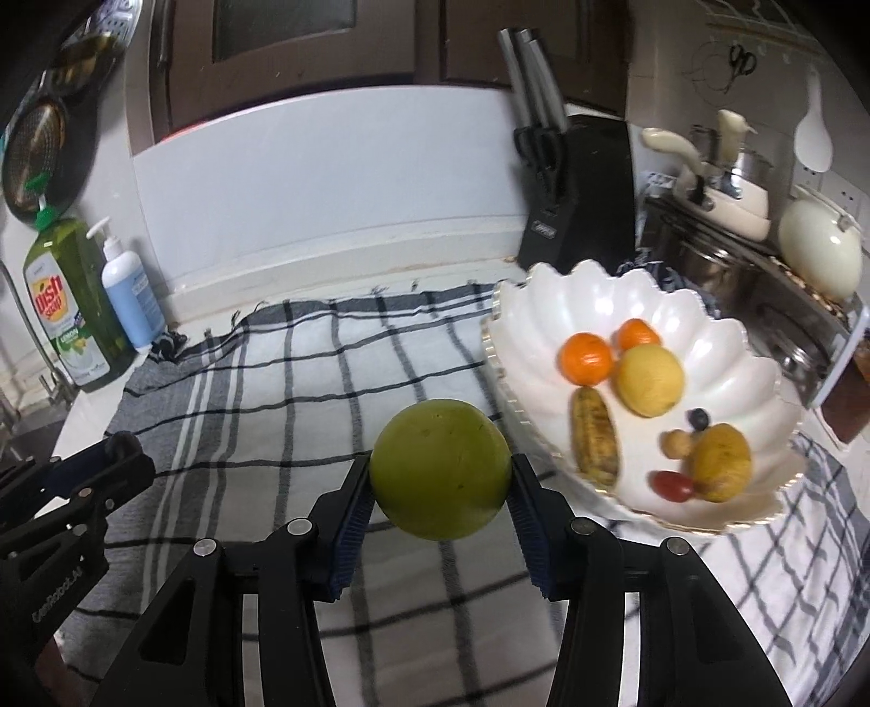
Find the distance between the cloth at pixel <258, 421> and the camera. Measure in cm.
Approximately 24.4 cm.

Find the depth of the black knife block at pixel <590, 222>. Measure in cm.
It's roughly 34.3 cm from the lens.

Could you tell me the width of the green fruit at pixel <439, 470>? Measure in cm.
It's about 4.4 cm across.

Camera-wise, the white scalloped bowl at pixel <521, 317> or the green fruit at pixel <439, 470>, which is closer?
the green fruit

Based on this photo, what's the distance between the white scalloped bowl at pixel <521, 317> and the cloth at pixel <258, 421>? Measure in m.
They're about 0.234 m apart.

